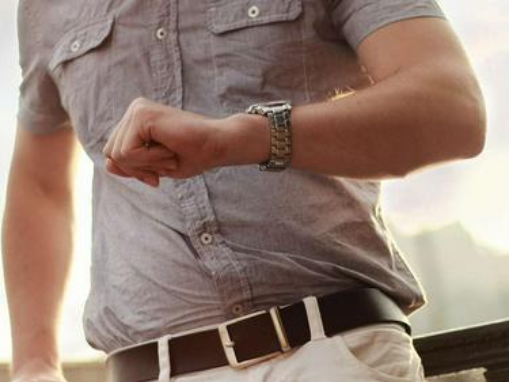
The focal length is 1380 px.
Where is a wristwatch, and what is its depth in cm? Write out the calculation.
Pixel: (277, 132)
Opposite edges: (273, 101), (280, 170)
Span in the image = √((280 − 273)² + (170 − 101)²) = 69 px
Actual span ≈ 7.2 cm
Depth = focal length × actual span / span in the image = 1380 × 7.2 / 69 = 144.0 cm
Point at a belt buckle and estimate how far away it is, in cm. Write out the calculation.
Pixel: (259, 359)
Opposite edges: (224, 350), (283, 329)
Span in the image = √((283 − 224)² + (350 − 329)²) = 63 px
Actual span ≈ 6.8 cm
Depth = focal length × actual span / span in the image = 1380 × 6.8 / 63 = 149.0 cm
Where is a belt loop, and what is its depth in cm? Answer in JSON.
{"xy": [164, 362], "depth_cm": 154.0}
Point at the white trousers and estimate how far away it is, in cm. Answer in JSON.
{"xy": [318, 360], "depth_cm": 150.8}
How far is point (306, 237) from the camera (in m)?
1.56
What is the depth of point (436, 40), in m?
1.56
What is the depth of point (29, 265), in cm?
187.0
